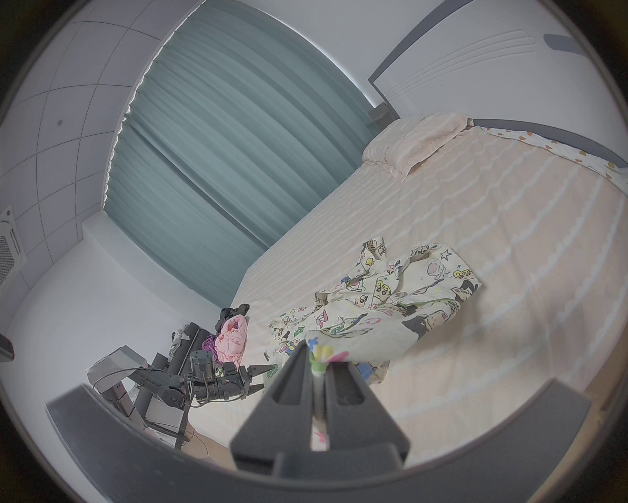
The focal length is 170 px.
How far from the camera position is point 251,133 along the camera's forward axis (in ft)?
4.182

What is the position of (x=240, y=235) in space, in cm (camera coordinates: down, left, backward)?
(-18.2, 84.2, -184.7)

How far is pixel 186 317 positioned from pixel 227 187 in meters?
1.962

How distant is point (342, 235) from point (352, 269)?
0.718 ft

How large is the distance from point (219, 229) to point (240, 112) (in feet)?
4.080

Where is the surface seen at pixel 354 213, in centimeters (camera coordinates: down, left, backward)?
(-17.2, -18.2, -74.4)

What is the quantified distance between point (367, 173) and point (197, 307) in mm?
2848

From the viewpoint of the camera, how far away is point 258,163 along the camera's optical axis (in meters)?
1.427

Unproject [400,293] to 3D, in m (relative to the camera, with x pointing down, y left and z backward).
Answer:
(0.083, -0.175, -0.315)

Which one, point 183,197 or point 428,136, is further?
point 183,197

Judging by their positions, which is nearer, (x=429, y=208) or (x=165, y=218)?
(x=429, y=208)

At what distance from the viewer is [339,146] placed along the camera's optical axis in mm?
1379

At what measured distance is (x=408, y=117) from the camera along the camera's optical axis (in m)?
0.779

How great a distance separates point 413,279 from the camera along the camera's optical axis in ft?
1.010

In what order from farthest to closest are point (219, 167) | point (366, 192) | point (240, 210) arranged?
1. point (240, 210)
2. point (219, 167)
3. point (366, 192)

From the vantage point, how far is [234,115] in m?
1.169

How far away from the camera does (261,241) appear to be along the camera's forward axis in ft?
6.138

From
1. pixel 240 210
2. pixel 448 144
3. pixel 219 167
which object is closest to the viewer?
pixel 448 144

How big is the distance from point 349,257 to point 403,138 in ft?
1.965

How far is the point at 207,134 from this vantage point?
123.3 centimetres

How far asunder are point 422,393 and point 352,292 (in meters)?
0.264

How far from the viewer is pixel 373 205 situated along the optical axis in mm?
658

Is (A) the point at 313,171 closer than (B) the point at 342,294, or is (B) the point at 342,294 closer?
(B) the point at 342,294
